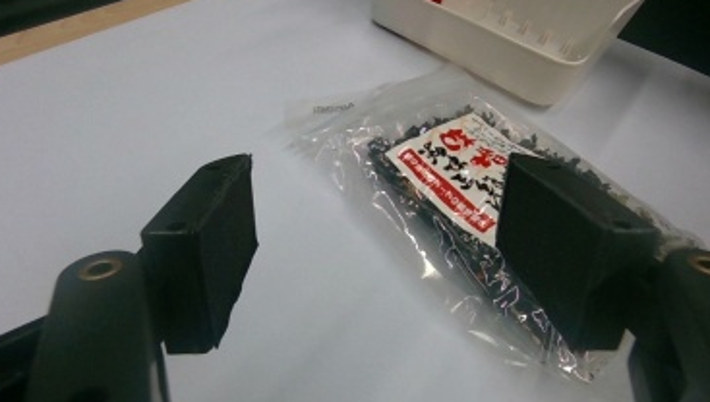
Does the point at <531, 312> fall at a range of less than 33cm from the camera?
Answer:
Yes.
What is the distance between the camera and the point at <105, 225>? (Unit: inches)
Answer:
9.7in.
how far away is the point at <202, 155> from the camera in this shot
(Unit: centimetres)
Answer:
29.4cm.
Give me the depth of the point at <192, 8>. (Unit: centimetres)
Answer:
42.3cm.
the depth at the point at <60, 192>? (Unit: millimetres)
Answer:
258mm.
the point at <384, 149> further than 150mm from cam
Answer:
Yes.
